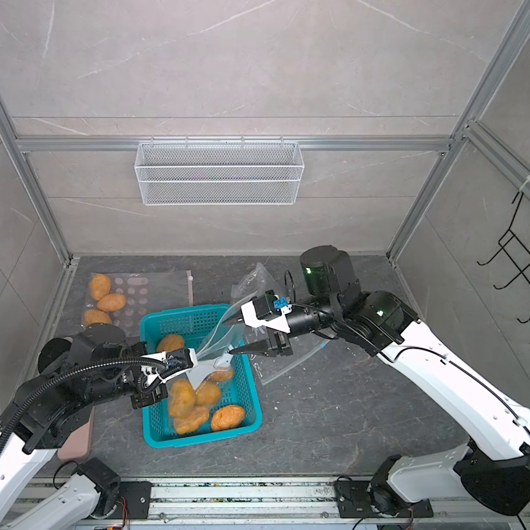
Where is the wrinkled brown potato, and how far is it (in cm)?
(101, 283), 108.5 cm
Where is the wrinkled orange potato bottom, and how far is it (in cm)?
(228, 417), 80.9 cm
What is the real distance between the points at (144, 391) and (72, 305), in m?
0.653
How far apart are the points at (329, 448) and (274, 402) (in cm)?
16.3
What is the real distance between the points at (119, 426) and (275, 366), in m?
0.439
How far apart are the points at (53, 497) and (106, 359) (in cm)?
31.0
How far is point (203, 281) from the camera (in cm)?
115.9
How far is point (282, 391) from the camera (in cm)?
91.7
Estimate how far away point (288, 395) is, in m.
0.910
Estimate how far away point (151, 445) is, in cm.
72.8
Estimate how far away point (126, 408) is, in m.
0.888
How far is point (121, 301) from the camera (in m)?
1.046
